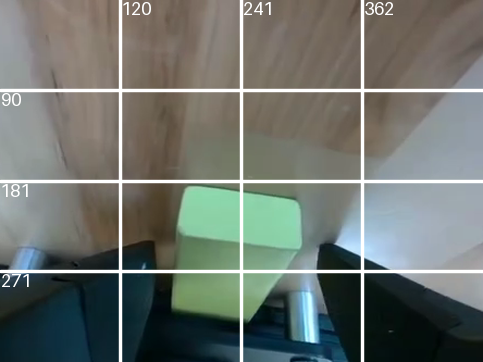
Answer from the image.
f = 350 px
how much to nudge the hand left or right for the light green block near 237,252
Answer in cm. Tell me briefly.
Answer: Just about 0.2 centimetres left.
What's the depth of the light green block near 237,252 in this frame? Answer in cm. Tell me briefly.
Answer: Roughly 9.0 centimetres.
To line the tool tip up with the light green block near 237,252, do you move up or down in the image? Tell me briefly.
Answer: Up, toward the light green block near 237,252.
